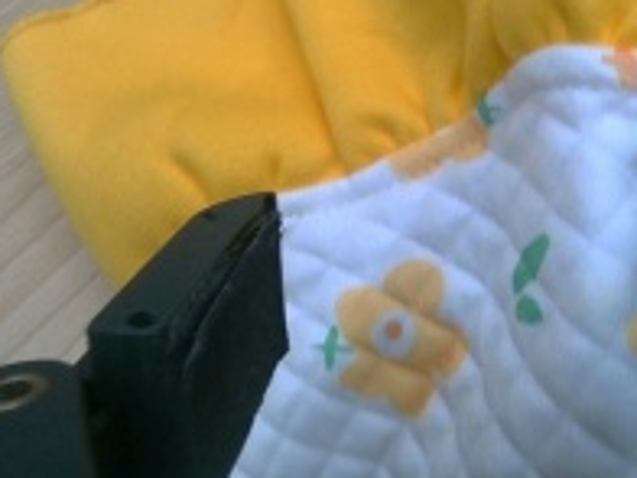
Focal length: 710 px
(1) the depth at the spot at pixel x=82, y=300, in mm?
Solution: about 187 millimetres
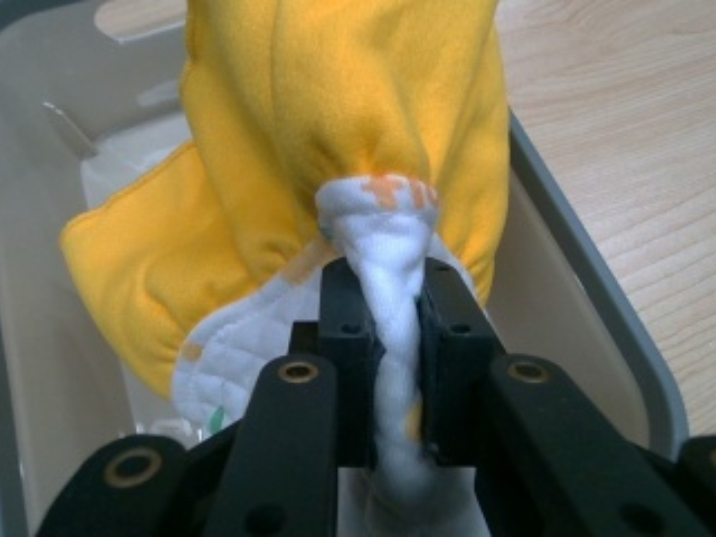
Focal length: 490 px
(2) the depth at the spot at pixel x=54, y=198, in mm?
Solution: about 225 millimetres
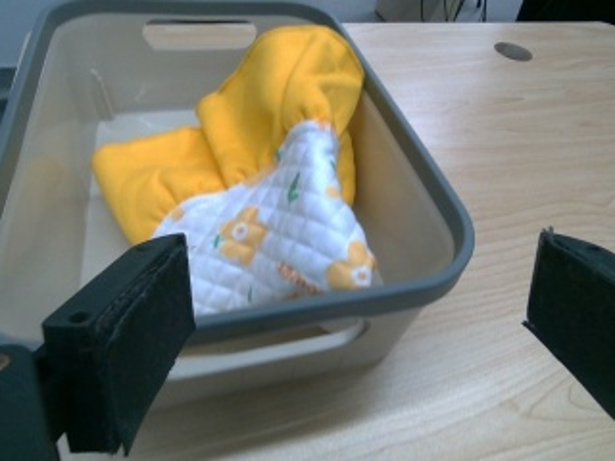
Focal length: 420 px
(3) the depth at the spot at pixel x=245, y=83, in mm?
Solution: about 253 millimetres
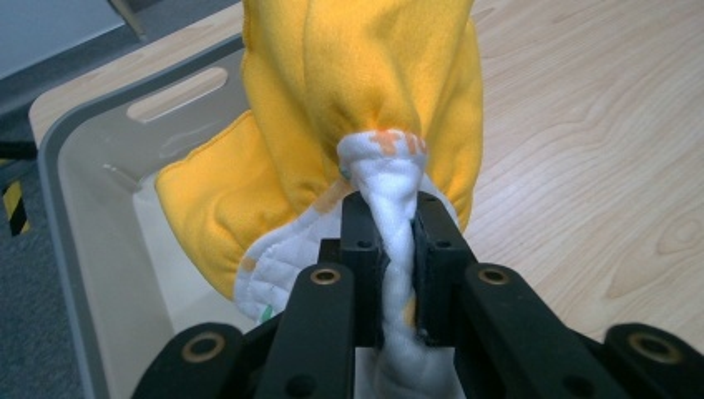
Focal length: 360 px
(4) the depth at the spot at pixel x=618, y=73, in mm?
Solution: about 343 millimetres
